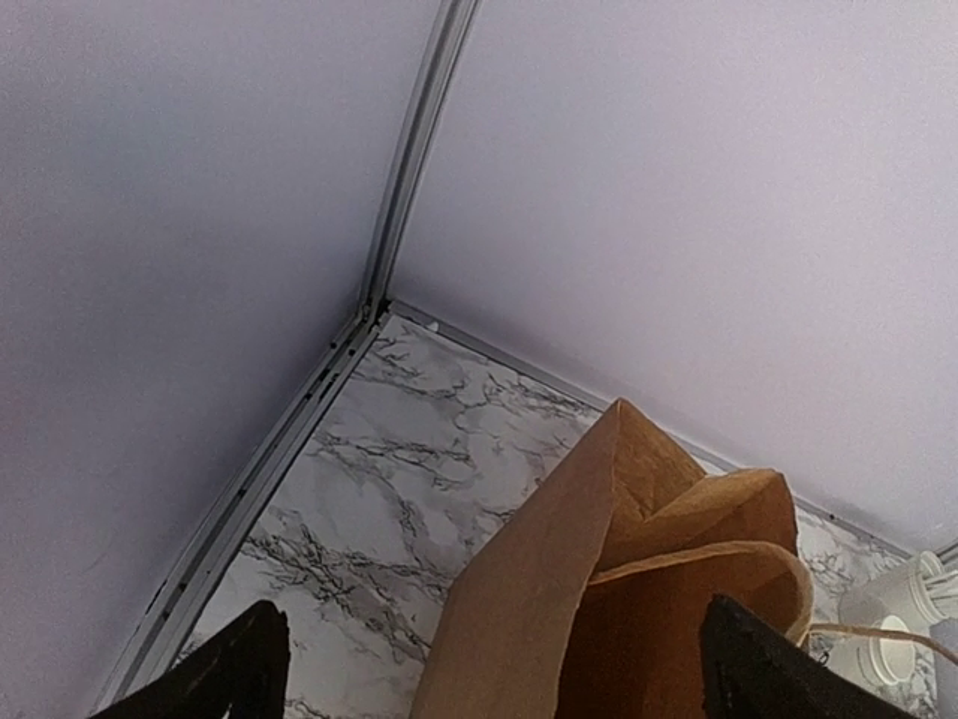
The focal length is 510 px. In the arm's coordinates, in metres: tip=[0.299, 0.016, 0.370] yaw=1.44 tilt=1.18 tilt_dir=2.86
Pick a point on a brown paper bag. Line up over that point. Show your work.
Brown paper bag: at (566, 595)
Going straight down, the gripper lands at: (347, 704)
Gap right in the picture ~ 0.051 m
Gap up in the picture ~ 0.030 m
Picture right, in the arm's axes = (cos(yaw), sin(yaw)) = (cos(1.44), sin(1.44)) = (0.130, 0.991)
Picture up, in the arm's axes = (-sin(yaw), cos(yaw)) = (-0.991, 0.130)
Move = gap right * picture right + gap up * picture up = 0.051 * (0.130, 0.991) + 0.030 * (-0.991, 0.130) = (-0.023, 0.054) m
Target = tip + move = (0.299, 0.016) + (-0.023, 0.054) = (0.276, 0.070) m
Distance to move = sqrt((-0.023)**2 + 0.054**2) = 0.059 m
Lined up already (within 0.02 m)? 0.059 >= 0.02, so no
